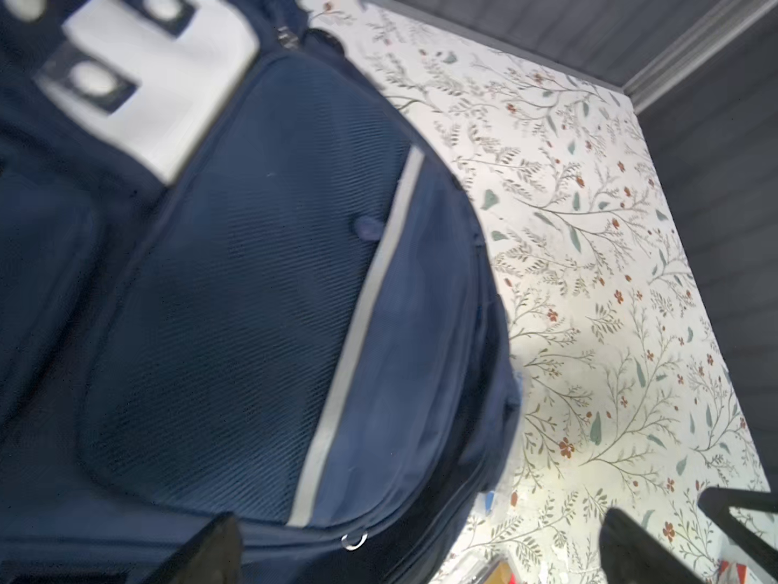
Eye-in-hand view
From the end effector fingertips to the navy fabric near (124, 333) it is 5 in.
